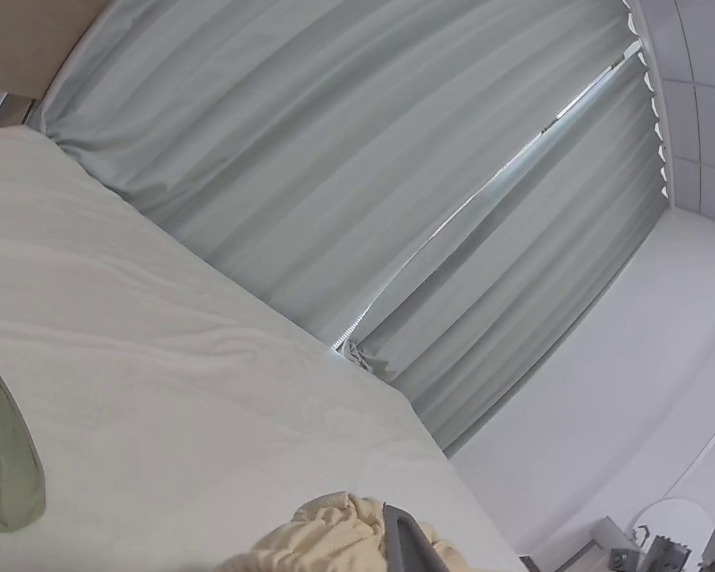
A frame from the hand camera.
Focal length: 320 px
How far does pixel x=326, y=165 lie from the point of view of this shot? 44.1 in.
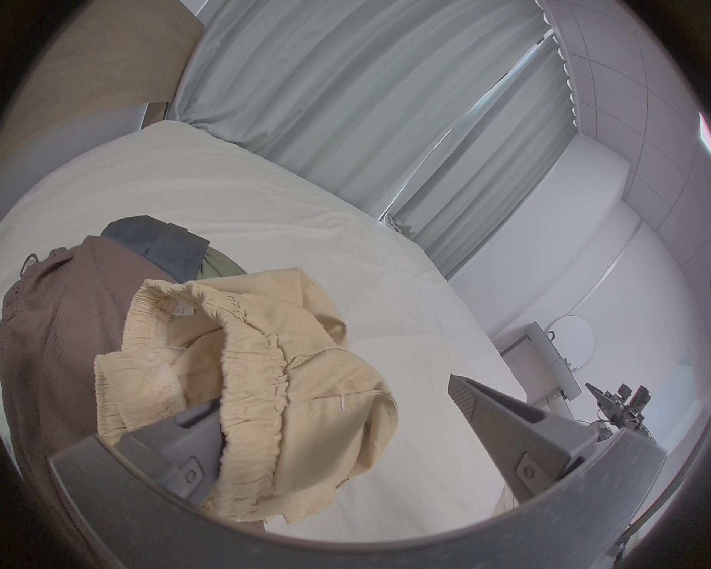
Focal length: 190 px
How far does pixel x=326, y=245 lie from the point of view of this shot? 20.9 in.
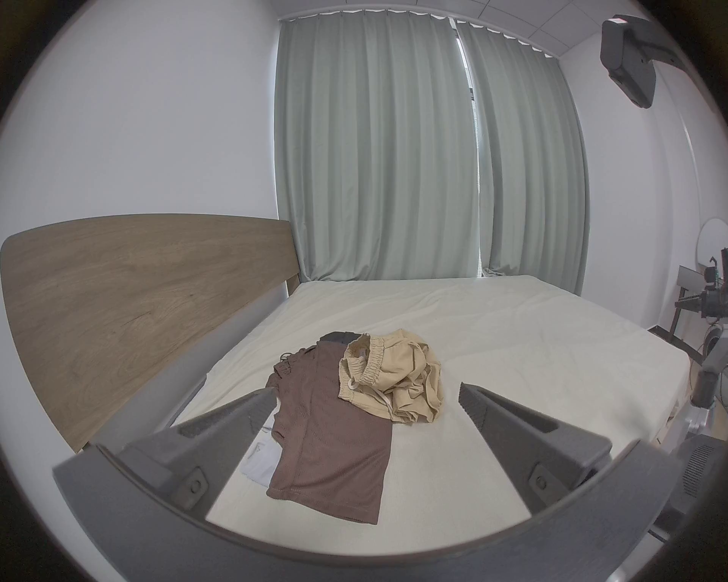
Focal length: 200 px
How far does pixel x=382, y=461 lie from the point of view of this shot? 10.7 in.
